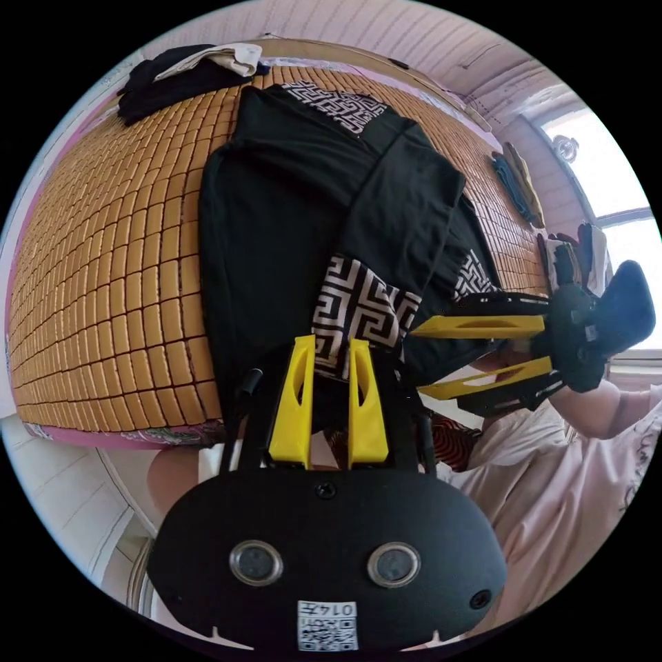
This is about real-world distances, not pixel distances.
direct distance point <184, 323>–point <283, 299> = 10.2 cm
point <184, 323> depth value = 15.4 cm
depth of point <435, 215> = 24.8 cm
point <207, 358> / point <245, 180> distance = 20.1 cm
